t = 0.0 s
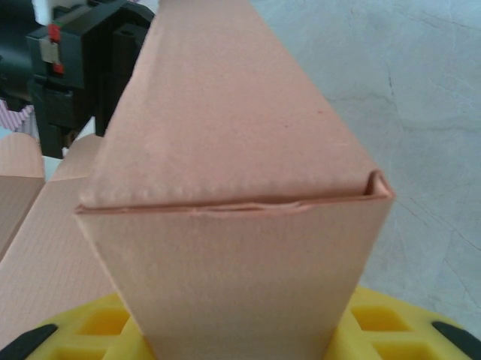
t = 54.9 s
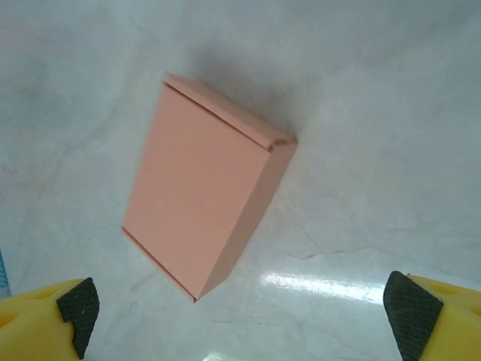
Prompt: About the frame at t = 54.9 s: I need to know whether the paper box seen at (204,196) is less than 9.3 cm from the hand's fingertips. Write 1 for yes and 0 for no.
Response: 0

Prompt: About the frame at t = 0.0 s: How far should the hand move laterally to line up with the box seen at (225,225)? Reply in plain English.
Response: Lining my fingers up with the box seen at (225,225) takes a sideways move of 0.3 cm left.

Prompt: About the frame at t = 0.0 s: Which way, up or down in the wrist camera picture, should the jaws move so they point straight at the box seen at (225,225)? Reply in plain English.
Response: From the wrist cam's viewpoint, getting the tool on the box seen at (225,225) means going up.

